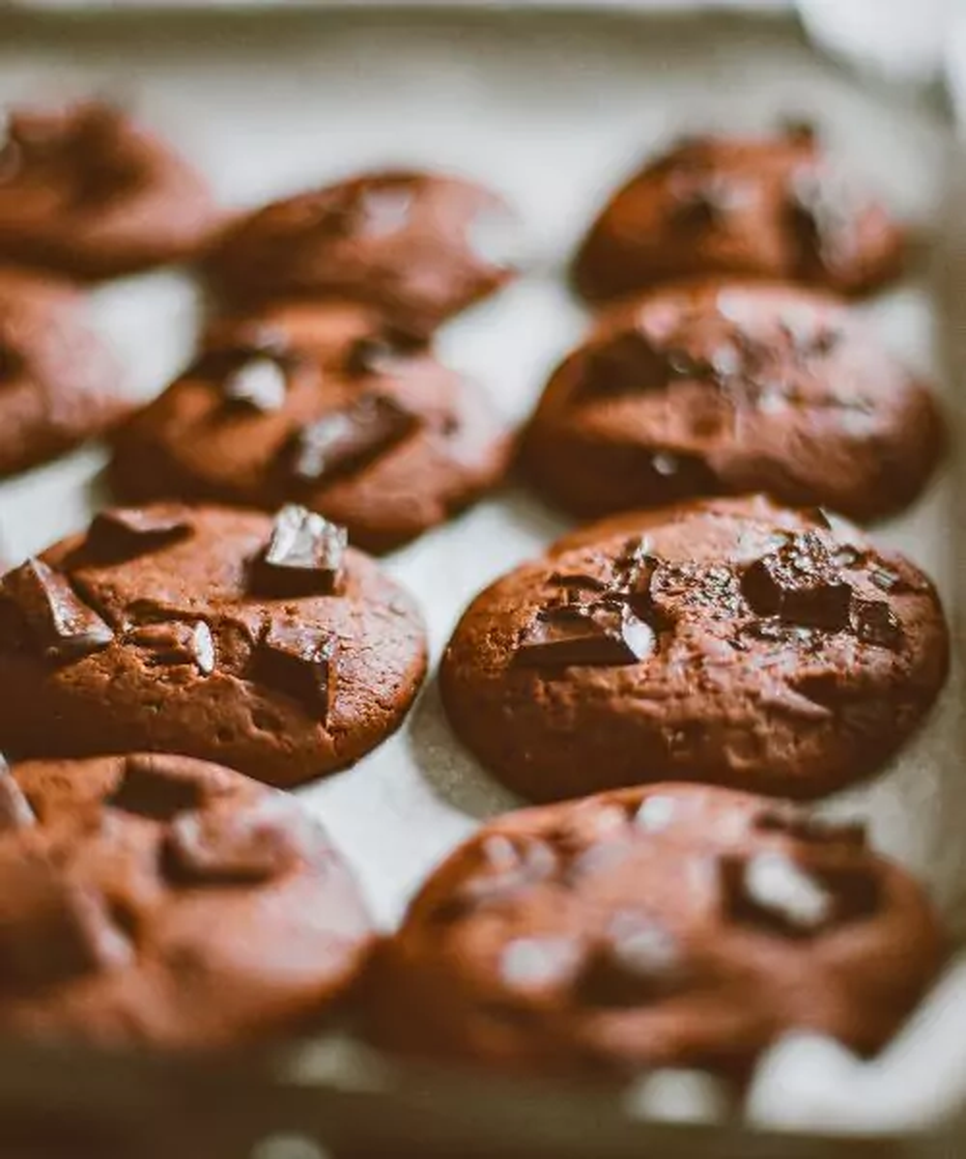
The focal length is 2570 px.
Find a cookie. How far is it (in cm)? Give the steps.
Position in the image: (653, 939)
Edge pixels: (379, 959), (936, 916)
Apparent size = √((936 - 379)² + (959 - 916)²) = 559 px
Physical size ≈ 7.2 cm
Distance = focal length · physical size / apparent size = 2570 · 7.2 / 559 = 33.1 cm
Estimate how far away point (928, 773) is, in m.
0.38
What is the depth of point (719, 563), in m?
0.40
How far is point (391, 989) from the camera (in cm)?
34.0
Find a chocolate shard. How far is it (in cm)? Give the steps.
Position in the image: (796, 891)
Edge pixels: (723, 889), (878, 895)
Apparent size = √((878 - 723)² + (895 - 889)²) = 155 px
Physical size ≈ 2.0 cm
Distance = focal length · physical size / apparent size = 2570 · 2.0 / 155 = 33.2 cm
